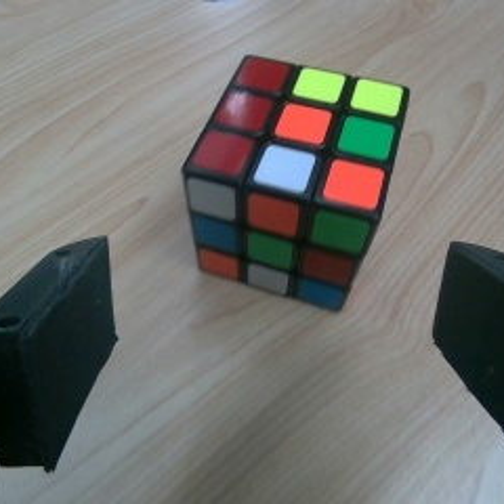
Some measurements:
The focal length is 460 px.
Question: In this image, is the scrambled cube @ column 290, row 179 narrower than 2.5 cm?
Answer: No

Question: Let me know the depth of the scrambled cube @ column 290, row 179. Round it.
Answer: The depth is 0.12 m.

